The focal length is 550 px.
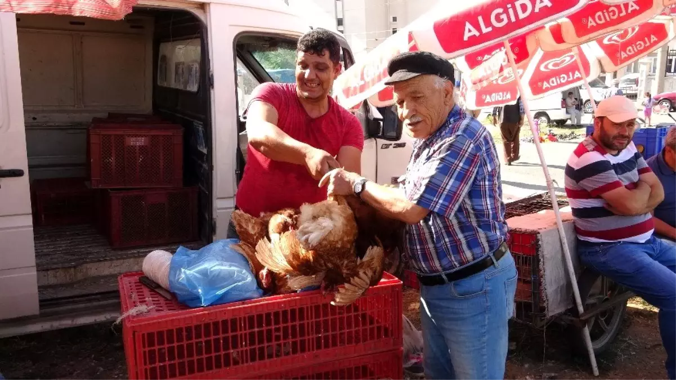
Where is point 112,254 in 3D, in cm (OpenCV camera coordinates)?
(-189, 54, 462)

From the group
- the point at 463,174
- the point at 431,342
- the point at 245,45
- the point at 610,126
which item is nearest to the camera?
the point at 463,174

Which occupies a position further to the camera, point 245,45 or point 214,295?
point 245,45

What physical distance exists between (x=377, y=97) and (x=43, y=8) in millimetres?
2577

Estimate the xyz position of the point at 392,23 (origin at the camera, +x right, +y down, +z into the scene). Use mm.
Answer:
(4476, -13613, 45094)

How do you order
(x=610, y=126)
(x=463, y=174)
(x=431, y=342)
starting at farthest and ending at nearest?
(x=610, y=126), (x=431, y=342), (x=463, y=174)

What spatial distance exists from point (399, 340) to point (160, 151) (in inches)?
133

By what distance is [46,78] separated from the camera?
621 centimetres

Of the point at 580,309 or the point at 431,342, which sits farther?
the point at 580,309

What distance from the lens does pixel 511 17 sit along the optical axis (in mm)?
3002

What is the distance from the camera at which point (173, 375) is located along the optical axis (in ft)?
6.68

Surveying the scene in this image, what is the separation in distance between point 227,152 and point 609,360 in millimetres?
3362

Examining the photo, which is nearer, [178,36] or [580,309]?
[580,309]

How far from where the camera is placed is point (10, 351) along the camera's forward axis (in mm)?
4258

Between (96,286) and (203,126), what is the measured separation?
5.01ft

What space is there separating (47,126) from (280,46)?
298 centimetres

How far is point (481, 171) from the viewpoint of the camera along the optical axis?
7.02 feet

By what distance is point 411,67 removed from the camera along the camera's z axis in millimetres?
2131

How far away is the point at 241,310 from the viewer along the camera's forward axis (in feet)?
6.84

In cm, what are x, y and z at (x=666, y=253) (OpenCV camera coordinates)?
(227, 44, 381)

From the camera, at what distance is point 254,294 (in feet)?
7.25

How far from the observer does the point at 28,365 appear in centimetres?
406

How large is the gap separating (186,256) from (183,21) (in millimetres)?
3497
